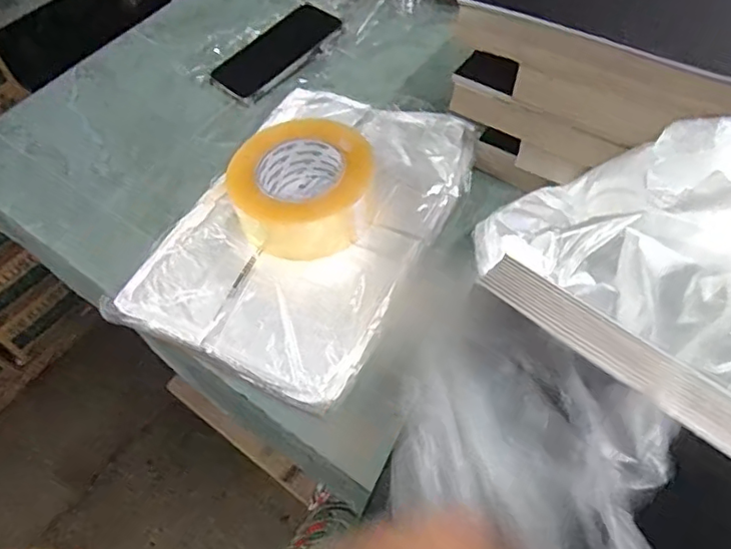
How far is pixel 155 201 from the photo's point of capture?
0.613m

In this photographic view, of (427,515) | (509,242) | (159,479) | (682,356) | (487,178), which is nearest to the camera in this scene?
(427,515)

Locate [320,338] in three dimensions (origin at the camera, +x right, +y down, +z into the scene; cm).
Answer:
(-3.6, 5.2, 47.5)

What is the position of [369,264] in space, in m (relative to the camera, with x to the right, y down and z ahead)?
(0.003, -0.008, 0.515)

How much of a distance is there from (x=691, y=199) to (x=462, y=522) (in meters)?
0.205

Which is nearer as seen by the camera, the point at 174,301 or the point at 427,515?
the point at 427,515

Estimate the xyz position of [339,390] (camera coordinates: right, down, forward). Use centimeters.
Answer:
(-2.0, 8.9, 44.9)

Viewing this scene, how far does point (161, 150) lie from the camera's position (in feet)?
2.189

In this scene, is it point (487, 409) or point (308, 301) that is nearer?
point (487, 409)

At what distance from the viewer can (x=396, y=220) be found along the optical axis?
551 millimetres

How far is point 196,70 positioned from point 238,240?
0.295 metres

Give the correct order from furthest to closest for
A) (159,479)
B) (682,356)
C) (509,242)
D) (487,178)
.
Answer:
(159,479) → (487,178) → (509,242) → (682,356)

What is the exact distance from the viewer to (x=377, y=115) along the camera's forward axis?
24.25 inches

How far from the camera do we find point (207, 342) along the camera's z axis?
0.487 metres

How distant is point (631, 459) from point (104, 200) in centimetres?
58.8

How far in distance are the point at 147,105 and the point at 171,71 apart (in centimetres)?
5.3

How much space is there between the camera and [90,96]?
770 millimetres

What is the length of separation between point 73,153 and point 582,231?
0.581 metres

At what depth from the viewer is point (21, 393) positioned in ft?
4.981

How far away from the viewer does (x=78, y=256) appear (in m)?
0.616

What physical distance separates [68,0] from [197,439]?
3.442ft

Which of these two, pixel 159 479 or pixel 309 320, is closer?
pixel 309 320

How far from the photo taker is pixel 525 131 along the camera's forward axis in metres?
0.528
